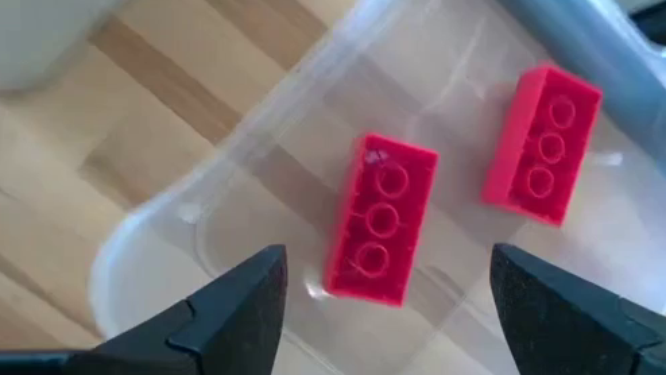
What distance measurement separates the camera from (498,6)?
20.5cm

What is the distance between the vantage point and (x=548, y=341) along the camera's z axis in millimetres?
78

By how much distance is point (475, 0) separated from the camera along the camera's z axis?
0.667 ft

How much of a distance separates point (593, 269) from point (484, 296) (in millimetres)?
65

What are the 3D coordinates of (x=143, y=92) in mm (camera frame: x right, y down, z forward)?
(-77, -39, 180)

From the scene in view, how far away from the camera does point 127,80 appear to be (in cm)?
17.9

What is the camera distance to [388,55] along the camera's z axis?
0.197 m

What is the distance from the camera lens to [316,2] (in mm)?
192

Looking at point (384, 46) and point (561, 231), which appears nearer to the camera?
point (384, 46)

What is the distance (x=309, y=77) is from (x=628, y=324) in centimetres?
15.6

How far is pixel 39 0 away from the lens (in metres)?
0.142

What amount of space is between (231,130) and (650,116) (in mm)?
199

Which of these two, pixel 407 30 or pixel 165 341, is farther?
pixel 407 30

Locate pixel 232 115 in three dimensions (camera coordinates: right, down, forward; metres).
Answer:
(-0.042, -0.031, 0.187)

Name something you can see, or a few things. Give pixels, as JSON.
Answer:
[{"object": "clear bin", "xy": [250, 146]}]

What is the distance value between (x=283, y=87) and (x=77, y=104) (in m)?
0.082

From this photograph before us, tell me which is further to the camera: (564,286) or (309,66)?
(309,66)

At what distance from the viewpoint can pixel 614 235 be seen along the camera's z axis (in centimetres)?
22.5
